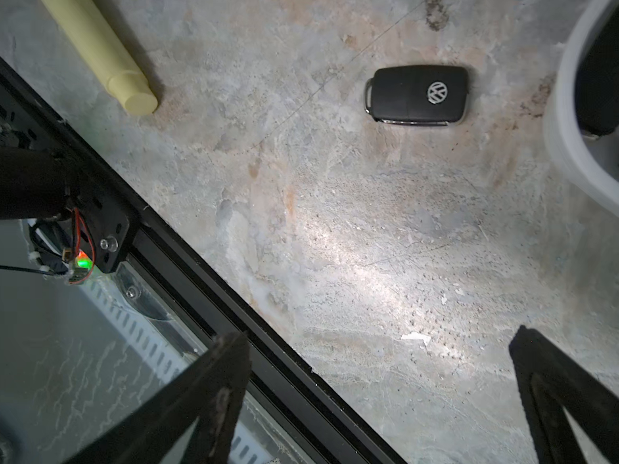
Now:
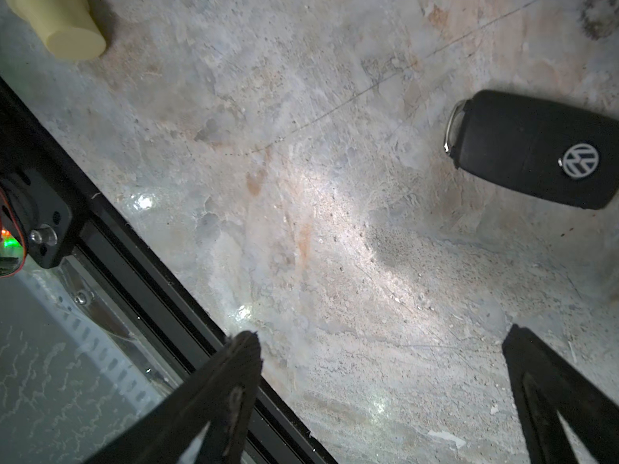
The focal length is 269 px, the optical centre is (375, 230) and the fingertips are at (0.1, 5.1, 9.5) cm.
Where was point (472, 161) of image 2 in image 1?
[380, 111]
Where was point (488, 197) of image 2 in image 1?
[401, 137]
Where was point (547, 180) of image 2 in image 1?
[422, 109]
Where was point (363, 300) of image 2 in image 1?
[335, 235]
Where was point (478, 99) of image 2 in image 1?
[376, 75]
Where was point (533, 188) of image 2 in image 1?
[417, 117]
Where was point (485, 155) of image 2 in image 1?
[385, 105]
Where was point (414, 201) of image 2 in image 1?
[357, 153]
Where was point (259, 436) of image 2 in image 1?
[271, 385]
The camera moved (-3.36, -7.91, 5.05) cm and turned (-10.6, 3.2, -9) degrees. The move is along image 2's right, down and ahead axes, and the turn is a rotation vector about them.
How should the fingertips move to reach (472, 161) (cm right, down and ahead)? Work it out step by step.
In image 1: (380, 111)
Lens distortion: small
Corrected for the turn = (380, 111) rotated by (10.6, -3.2, 9) degrees = (389, 47)
Parallax in y = 47 - 161 = -114 px
Pixels from centre = 47 - 230 = -183 px
Depth = (focal length × move down - pixels from centre × move ahead) / parallax = (269 × (-7.91) - (-183) × 5.05) / (-114) = (-2127.79 - (-924.15)) / (-114) = -1203.64 / (-114) = 10.6 cm
Right of the camera ≈ 3.8 cm
Down from the camera ≈ -2.5 cm
From the fingertips = (right, down, depth) - fingertips = (3.8, -2.5, 10.6) - (0.1, 5.1, 9.5) = (3.7, -7.6, 1.1) cm
Would the fingertips close on that exact spot? no
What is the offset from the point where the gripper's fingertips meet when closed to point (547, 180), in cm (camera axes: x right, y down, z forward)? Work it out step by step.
In image 1: (422, 109)
Lens distortion: small, but non-square pixels can throw off triangulation
Estimated depth ≈ 11.2 cm
Right of the camera ≈ 7.2 cm
Down from the camera ≈ -1.9 cm
From the fingertips = (right, down, depth) - fingertips = (7.2, -1.9, 11.2) - (0.1, 5.1, 9.5) = (7.1, -7.0, 1.7) cm
Would the fingertips close on that exact spot? no
